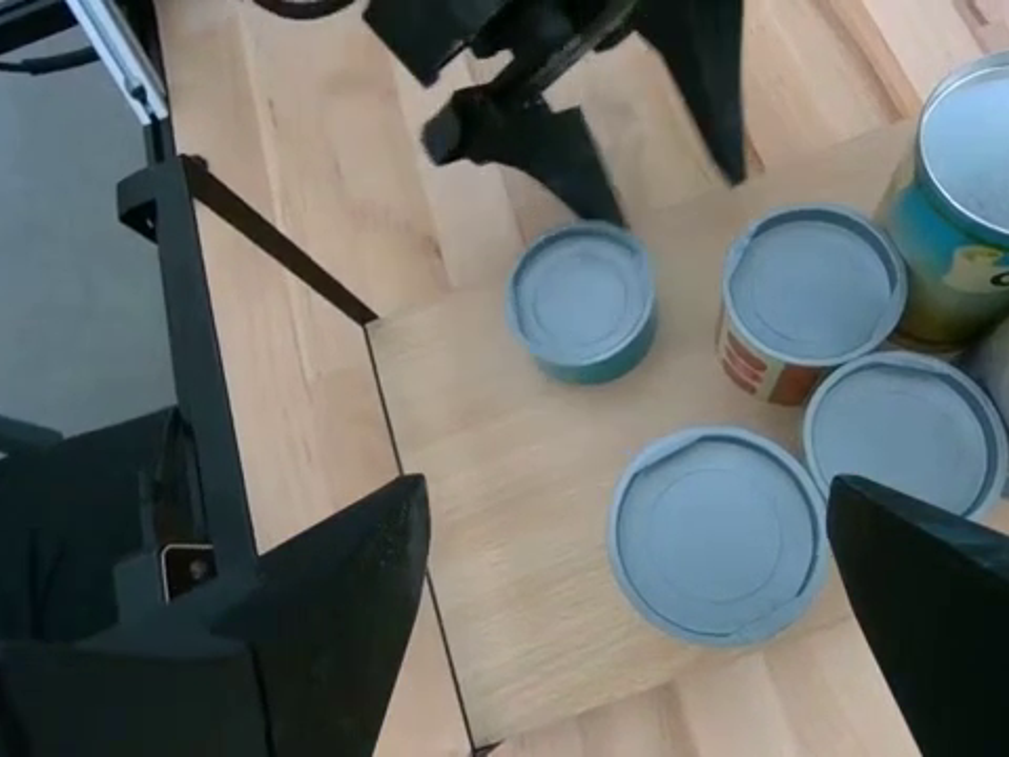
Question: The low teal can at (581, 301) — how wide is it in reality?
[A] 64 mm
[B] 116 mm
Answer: [A] 64 mm

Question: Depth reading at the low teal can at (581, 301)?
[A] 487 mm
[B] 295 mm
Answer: [B] 295 mm

